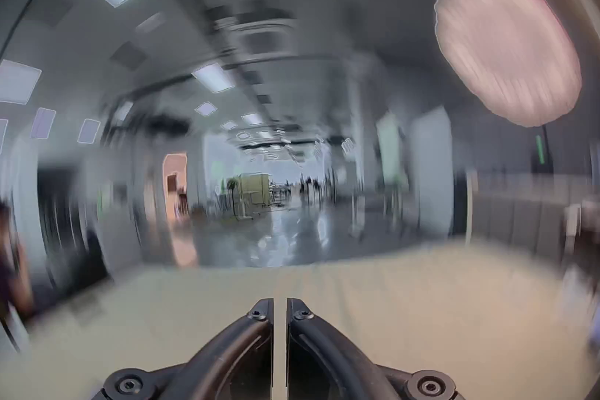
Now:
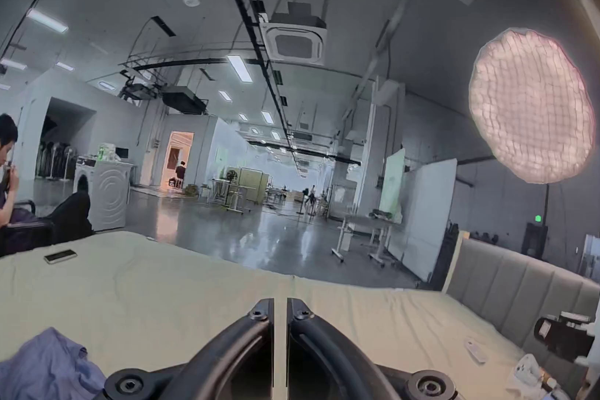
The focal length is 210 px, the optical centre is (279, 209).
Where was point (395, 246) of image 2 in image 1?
[409, 207]
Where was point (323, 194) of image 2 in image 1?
[326, 179]
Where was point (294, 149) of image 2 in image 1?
[286, 143]
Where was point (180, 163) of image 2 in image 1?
[180, 187]
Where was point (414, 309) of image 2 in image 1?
[444, 265]
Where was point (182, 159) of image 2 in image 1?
[180, 182]
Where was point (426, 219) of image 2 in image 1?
[432, 176]
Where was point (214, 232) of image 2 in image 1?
[231, 243]
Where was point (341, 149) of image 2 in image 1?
[331, 131]
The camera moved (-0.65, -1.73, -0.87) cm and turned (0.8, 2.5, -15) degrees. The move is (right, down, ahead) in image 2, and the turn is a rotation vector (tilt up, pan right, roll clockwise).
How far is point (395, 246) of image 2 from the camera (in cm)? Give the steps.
In image 1: (409, 207)
Lens distortion: too large to triangulate
Depth ≈ 367.1 cm
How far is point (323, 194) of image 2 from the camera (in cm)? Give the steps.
In image 1: (326, 179)
Lens distortion: small
With the camera's turn undone = (326, 179) rotated by (-0.8, -2.5, 15) degrees = (322, 194)
Parallax in x = 322 − 323 = -1 px, too small to triangulate
Depth ≈ 718.1 cm
